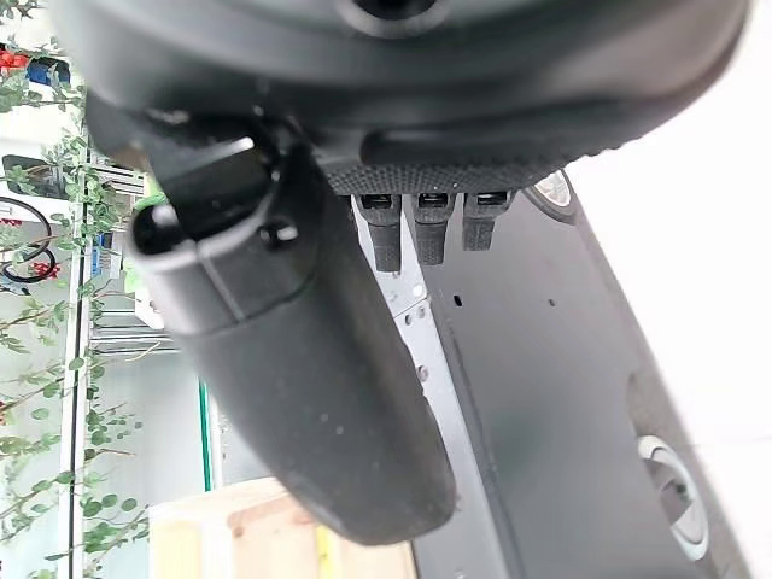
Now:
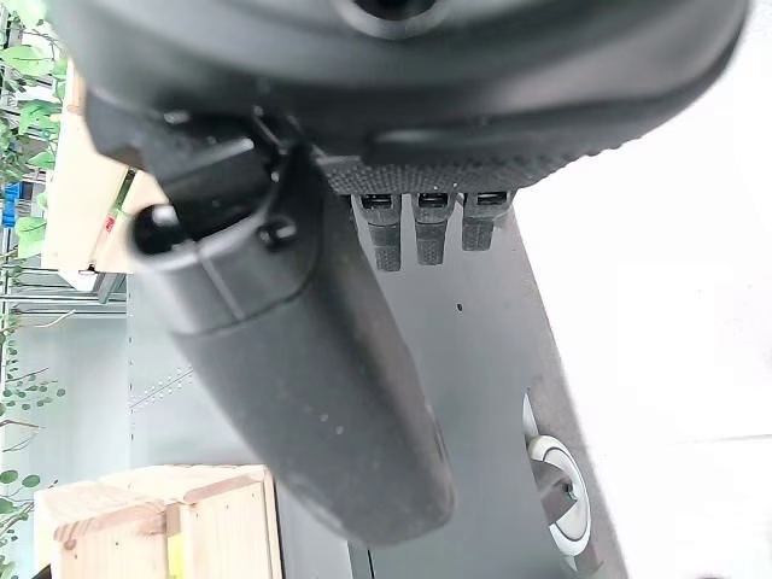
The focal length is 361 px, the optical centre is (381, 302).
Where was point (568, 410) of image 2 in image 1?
[668, 408]
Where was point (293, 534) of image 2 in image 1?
hidden
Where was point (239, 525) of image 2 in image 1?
hidden
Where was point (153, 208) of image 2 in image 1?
on the gripper
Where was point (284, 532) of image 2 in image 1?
hidden
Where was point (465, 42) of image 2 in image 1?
on the gripper
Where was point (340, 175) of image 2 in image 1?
on the gripper
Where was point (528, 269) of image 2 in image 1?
[605, 267]
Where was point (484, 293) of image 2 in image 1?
[566, 292]
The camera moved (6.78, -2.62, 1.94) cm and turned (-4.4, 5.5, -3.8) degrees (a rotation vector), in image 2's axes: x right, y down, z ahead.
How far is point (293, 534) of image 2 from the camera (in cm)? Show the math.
Same point in image 1: hidden, so can't triangulate
Estimated depth ≈ 28.8 cm
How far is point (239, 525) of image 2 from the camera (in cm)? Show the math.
Same point in image 1: hidden, so can't triangulate
Estimated depth ≈ 29.1 cm
